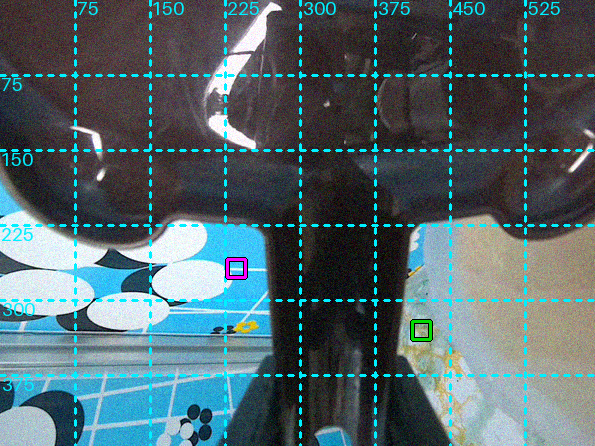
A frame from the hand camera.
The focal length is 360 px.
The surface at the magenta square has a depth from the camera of 0.464 m.
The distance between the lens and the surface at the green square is 0.509 m.
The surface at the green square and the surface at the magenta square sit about 0.264 m from each other.
